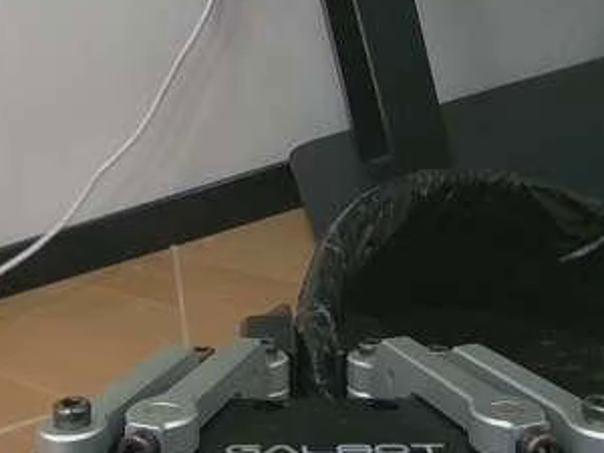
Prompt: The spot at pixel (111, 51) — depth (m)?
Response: Close to 0.807 meters.

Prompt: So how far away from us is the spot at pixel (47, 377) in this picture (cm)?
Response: 76.4 centimeters.

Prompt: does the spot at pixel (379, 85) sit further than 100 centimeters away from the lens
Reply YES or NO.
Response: NO

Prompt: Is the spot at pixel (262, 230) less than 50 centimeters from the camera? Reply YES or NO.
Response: NO

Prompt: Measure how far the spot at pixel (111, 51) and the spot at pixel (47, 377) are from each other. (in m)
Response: About 0.332 meters.

